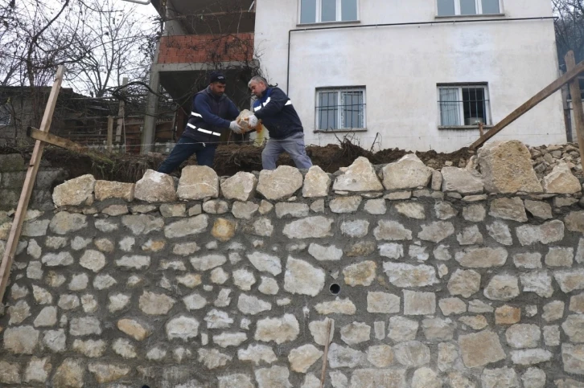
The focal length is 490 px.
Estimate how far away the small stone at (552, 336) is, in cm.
343.0
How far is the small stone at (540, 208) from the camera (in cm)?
364.3
